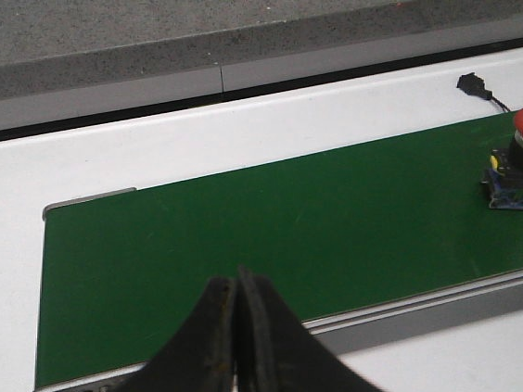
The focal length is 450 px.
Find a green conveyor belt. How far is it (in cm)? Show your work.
Position in the image: (373, 222)
Endpoints: (41, 299), (481, 190)
Span in the image = √((481 − 41)² + (299 − 190)²) = 453 px
Actual span ≈ 34.1 cm
Depth = focal length × actual span ÷ span in the image = 450 × 34.1 ÷ 453 = 33.9 cm
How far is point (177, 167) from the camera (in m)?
0.49
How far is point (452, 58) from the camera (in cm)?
58.6
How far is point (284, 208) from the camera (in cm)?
36.4
